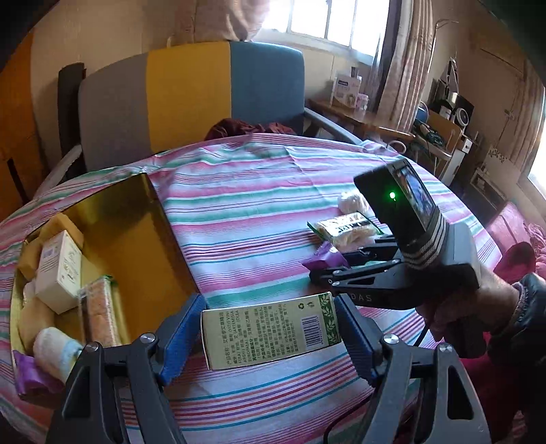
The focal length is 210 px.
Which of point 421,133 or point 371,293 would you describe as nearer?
point 371,293

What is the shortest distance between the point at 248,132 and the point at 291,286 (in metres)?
0.56

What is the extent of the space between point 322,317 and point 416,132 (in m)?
1.97

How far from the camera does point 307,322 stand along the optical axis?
0.316ft

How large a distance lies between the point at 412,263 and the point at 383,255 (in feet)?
0.30

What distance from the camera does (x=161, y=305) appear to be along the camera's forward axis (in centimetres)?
20.1

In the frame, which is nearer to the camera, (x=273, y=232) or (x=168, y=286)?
(x=168, y=286)

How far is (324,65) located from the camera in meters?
1.00

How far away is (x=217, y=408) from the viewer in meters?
0.14

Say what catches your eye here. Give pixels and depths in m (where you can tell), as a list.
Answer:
- white carton (60, 273)
- bar (99, 314): 0.154 m
- chair (205, 96): 0.728 m
- green-and-cream carton (270, 333): 0.091 m

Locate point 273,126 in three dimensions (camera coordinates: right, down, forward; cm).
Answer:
(1.9, -37.1, 62.7)

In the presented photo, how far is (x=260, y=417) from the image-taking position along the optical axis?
0.14 metres

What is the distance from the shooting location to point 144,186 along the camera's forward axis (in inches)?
11.57

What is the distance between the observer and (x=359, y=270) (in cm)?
17.5

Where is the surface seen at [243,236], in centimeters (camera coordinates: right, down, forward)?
(-3.4, -0.3, 28.4)

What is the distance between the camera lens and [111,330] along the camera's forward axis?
14.8 cm

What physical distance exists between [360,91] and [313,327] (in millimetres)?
1764

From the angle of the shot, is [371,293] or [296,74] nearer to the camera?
[371,293]
